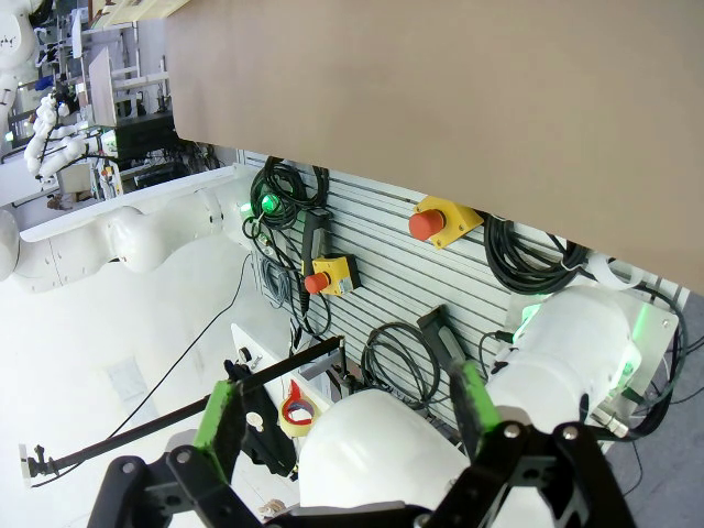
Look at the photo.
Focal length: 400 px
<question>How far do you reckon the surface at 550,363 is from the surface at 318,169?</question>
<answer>58.1 cm</answer>
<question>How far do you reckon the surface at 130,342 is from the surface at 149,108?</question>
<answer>312.5 cm</answer>
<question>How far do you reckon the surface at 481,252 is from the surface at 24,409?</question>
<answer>221.9 cm</answer>
